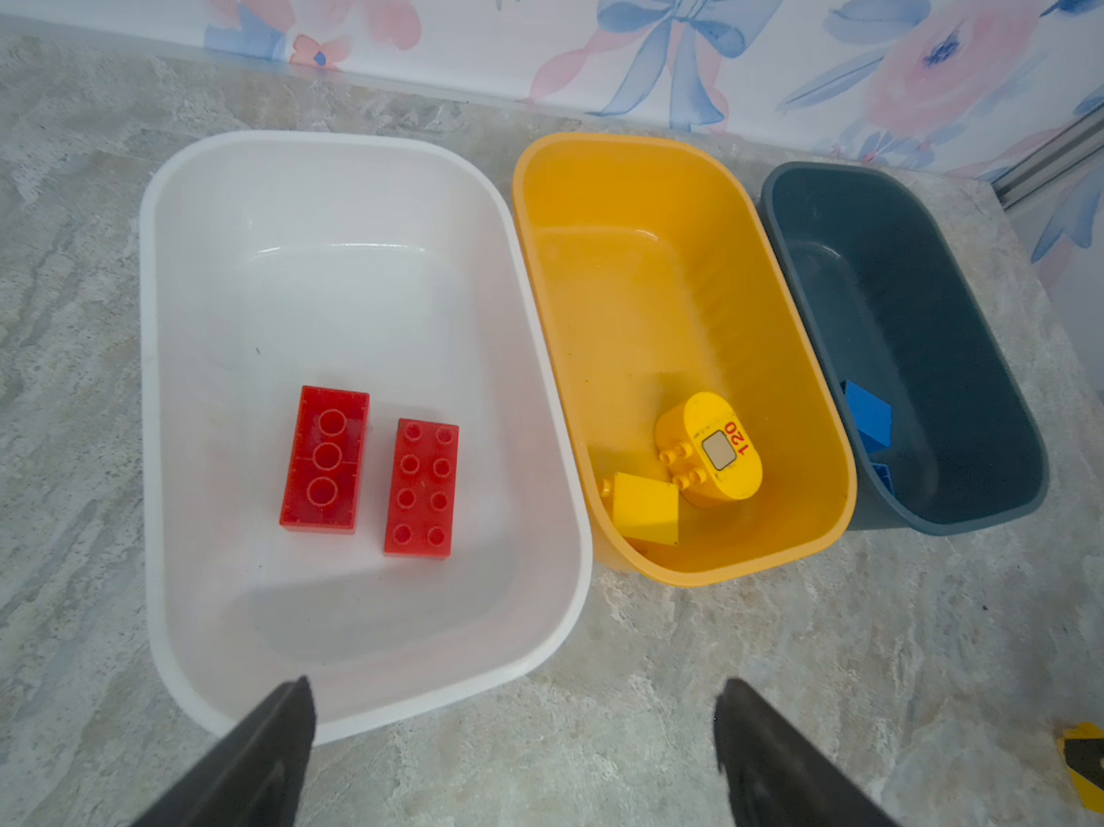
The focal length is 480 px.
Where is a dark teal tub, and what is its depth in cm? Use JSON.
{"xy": [874, 242], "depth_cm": 37.9}
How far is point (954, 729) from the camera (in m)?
0.304
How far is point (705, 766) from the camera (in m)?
0.254
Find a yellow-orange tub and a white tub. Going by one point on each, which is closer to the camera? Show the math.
Yellow-orange tub: at (616, 191), depth ≈ 31.8 cm
White tub: at (324, 191), depth ≈ 25.4 cm
Depths: 25.4 < 31.8
Answer: white tub
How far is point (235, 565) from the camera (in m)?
0.219
